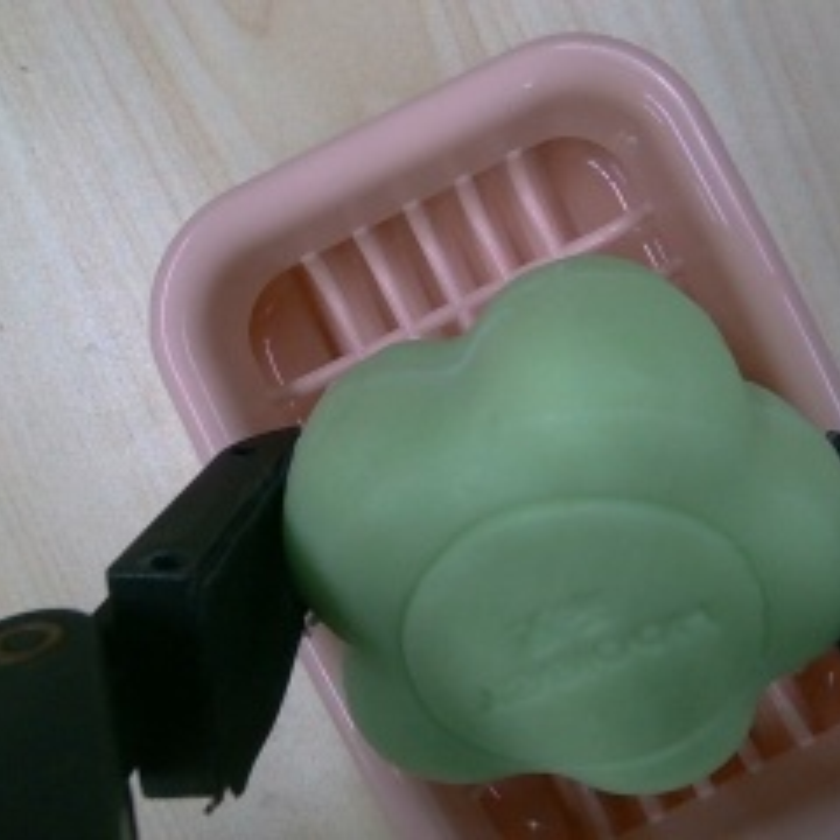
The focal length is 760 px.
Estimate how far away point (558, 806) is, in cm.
12.3
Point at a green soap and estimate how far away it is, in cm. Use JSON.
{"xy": [579, 530], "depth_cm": 6.4}
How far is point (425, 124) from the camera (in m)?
0.106
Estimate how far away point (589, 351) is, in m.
0.065
